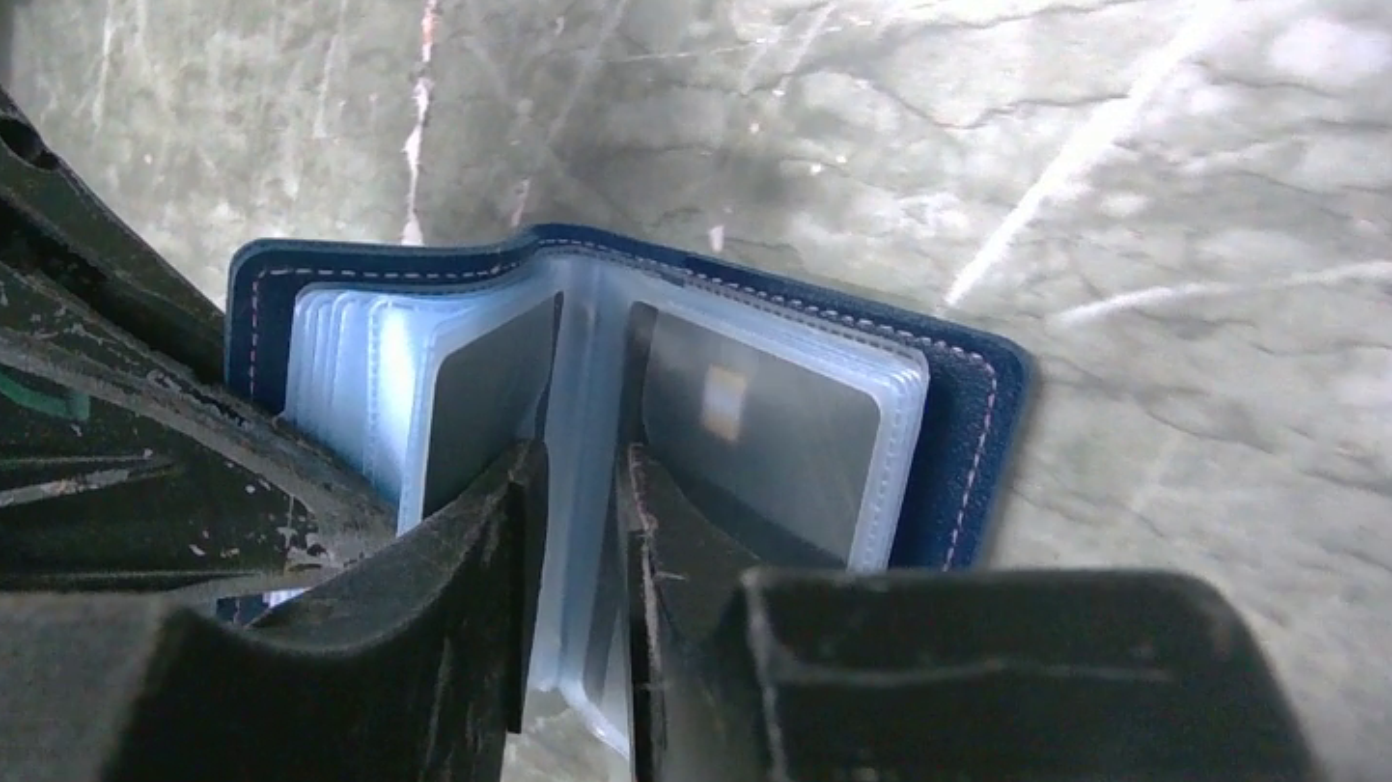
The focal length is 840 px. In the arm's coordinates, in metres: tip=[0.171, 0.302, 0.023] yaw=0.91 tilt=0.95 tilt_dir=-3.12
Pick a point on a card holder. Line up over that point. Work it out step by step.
Card holder: pixel (821, 406)
Where the gripper would land: (614, 452)
Error right in the picture ~ 0.043 m
Error up in the picture ~ 0.016 m
Picture right, in the arm's axes = (cos(yaw), sin(yaw)) = (cos(0.91), sin(0.91)) = (0.614, 0.790)
Picture up, in the arm's axes = (-sin(yaw), cos(yaw)) = (-0.790, 0.614)
Move = error right * picture right + error up * picture up = 0.043 * (0.614, 0.790) + 0.016 * (-0.790, 0.614) = (0.014, 0.044) m
Goal = tip + move = (0.171, 0.302) + (0.014, 0.044) = (0.185, 0.346) m
Distance to move = sqrt(0.014**2 + 0.044**2) = 0.046 m
Lined up already (within 0.02 m)? 0.046 >= 0.02, so no
